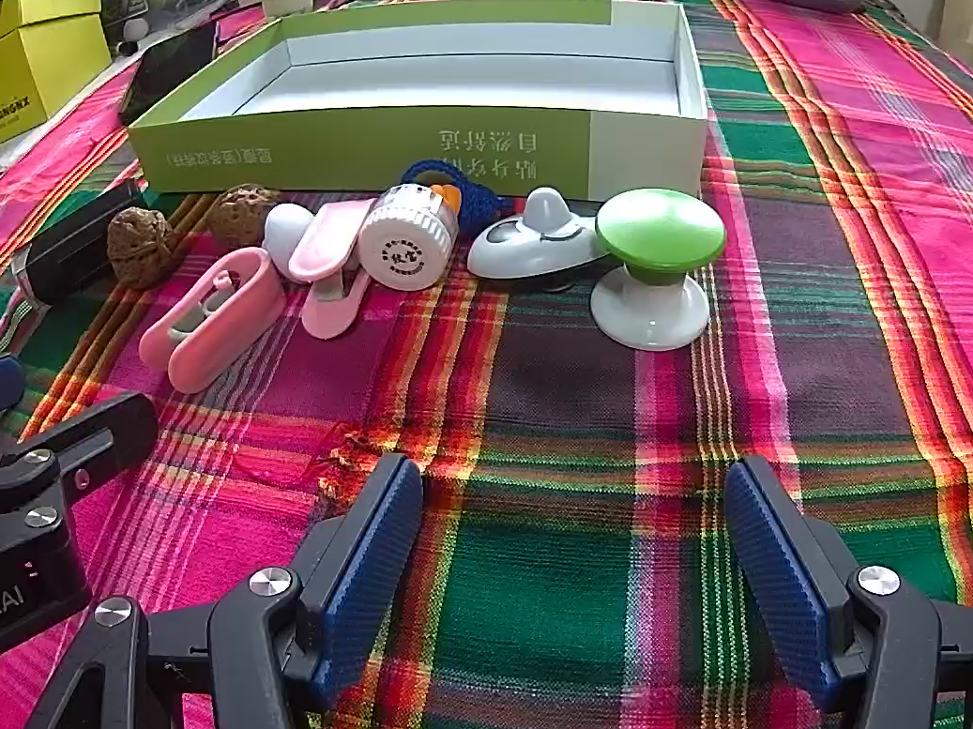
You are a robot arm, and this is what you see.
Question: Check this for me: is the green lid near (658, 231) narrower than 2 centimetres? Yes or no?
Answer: No

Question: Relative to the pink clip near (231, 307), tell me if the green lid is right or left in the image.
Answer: Right

